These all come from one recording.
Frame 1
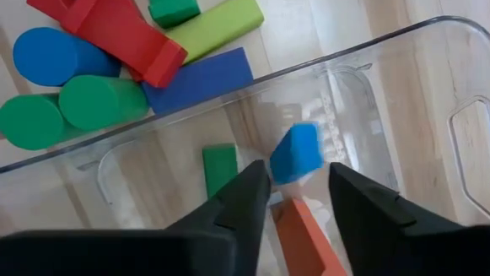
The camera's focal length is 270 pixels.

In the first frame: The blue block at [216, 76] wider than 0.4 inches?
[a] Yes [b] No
[a]
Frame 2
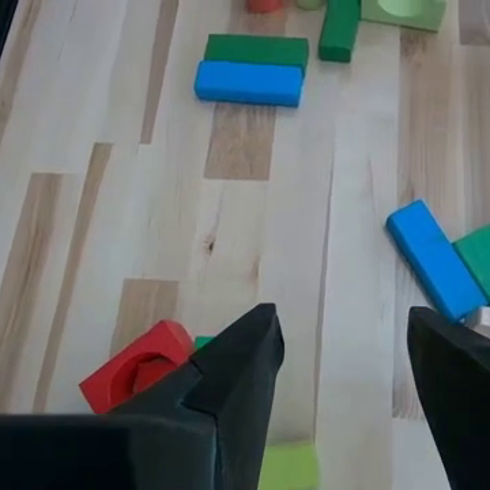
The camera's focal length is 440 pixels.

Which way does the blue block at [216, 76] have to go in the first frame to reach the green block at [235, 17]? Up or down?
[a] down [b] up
[b]
